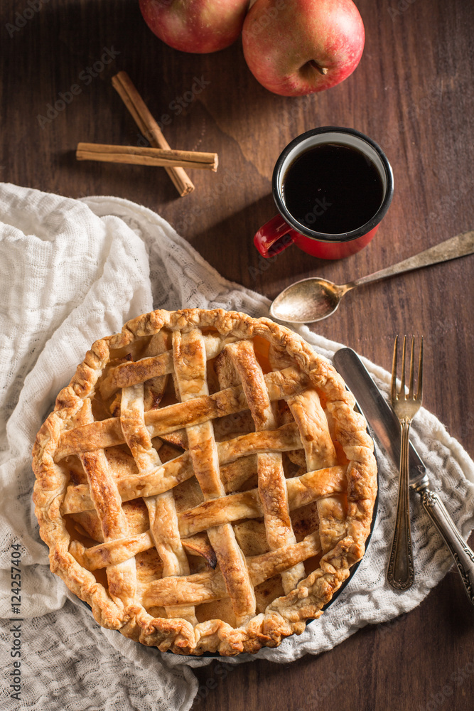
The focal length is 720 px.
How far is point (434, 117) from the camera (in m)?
0.55
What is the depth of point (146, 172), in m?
0.55
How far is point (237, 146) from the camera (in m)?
0.55
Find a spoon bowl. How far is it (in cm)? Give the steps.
Position in the image: (307, 301)
Edge pixels: (270, 312), (347, 289)
Span in pixels = sqrt((347 - 270)**2 + (312 - 289)**2) = 80 px
Physical span ~ 5.9 cm
Distance from the camera = focal length * physical span / span in pixels = 720 * 5.9 / 80 = 53.1 cm
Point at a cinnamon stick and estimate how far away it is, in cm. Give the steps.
Position in the image: (146, 156)
Edge pixels: (76, 151), (217, 161)
Span in pixels = sqrt((217 - 76)**2 + (161 - 151)**2) = 141 px
Physical span ~ 10.5 cm
Distance from the camera = focal length * physical span / span in pixels = 720 * 10.5 / 141 = 53.6 cm
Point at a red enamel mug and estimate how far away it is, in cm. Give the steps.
Position in the image: (302, 227)
Edge pixels: (269, 257), (370, 139)
Span in pixels = sqrt((370 - 269)**2 + (257 - 139)**2) = 155 px
Physical span ~ 10.5 cm
Distance from the camera = focal length * physical span / span in pixels = 720 * 10.5 / 155 = 48.8 cm
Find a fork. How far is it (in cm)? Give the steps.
Position in the image: (406, 417)
Edge pixels: (399, 589), (406, 338)
Span in pixels = sqrt((406 - 399)**2 + (589 - 338)**2) = 251 px
Physical span ~ 17.3 cm
Distance from the camera = focal length * physical span / span in pixels = 720 * 17.3 / 251 = 49.6 cm
